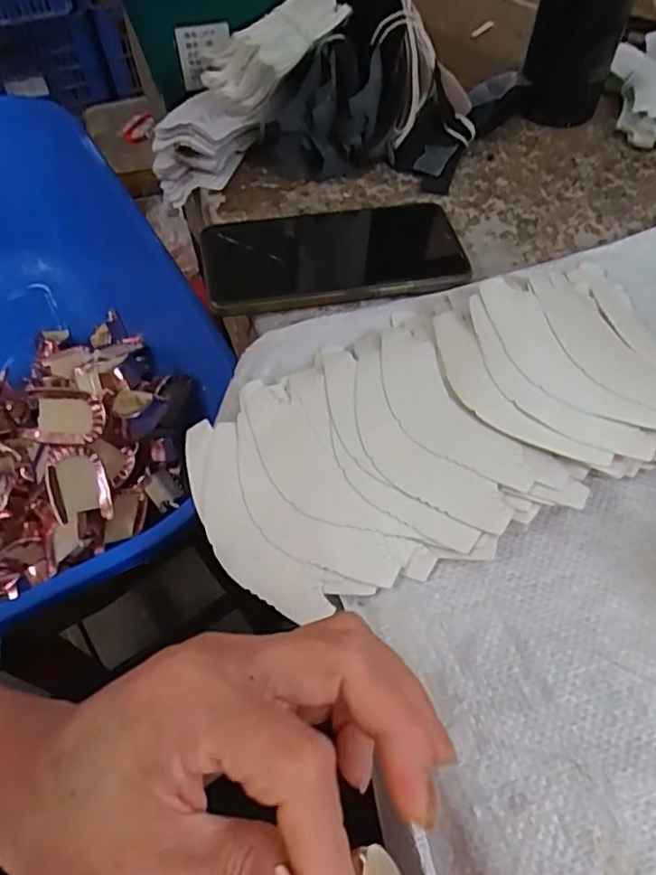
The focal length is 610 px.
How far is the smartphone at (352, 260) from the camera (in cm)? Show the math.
Edges: (203, 273), (459, 243)
True size across the view ≈ 16.2 cm
Size in pixels = √((459 - 203)² + (273 - 243)²) = 258 px
Distance from the camera = focal length · true size / size in pixels = 610 · 16.2 / 258 = 38.3 cm
